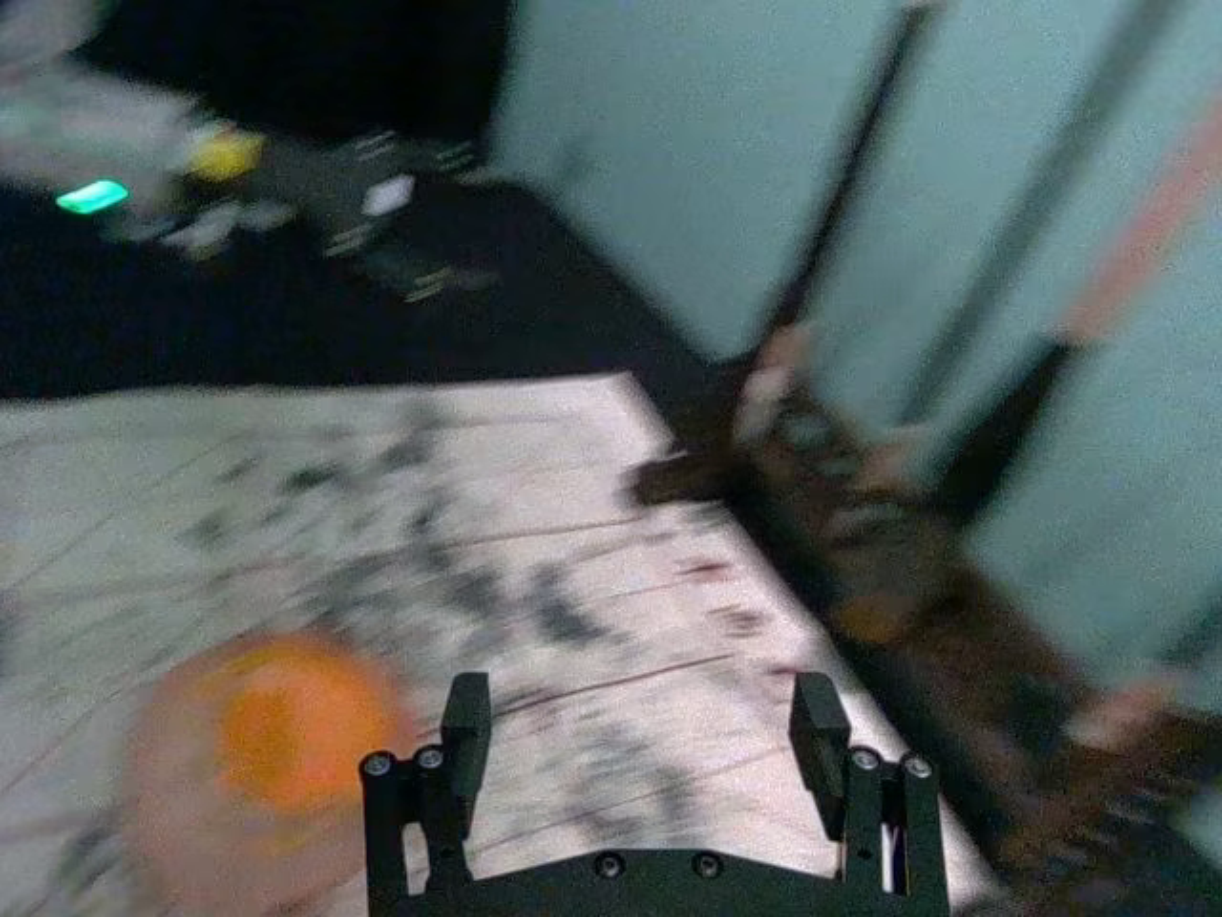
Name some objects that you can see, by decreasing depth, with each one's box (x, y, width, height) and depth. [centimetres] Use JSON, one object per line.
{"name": "yellow object", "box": [191, 130, 72, 53], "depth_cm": 34.7}
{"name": "white patterned cloth", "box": [0, 376, 905, 541], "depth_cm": 34.2}
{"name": "yellow object", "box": [218, 636, 177, 180], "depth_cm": 27.3}
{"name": "orange round object", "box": [126, 634, 290, 283], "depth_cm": 25.1}

